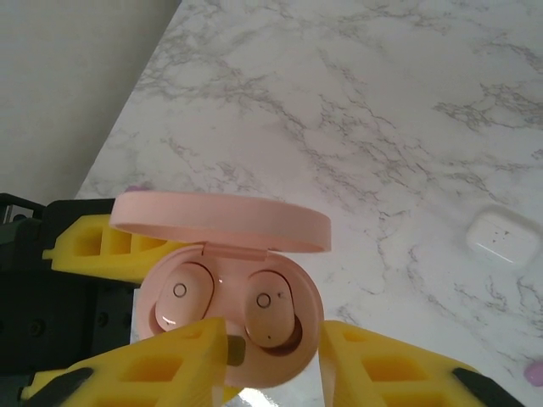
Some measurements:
Someone facing the camera is told to glance toward the small white case @ 502,238. With 12 o'clock straight ahead, should they glance nearer 3 o'clock or 9 o'clock?
9 o'clock

Suppose another picture is butted against this photo's right edge. Is the small white case @ 502,238 nearer that shared border than the opposite edge?
Yes

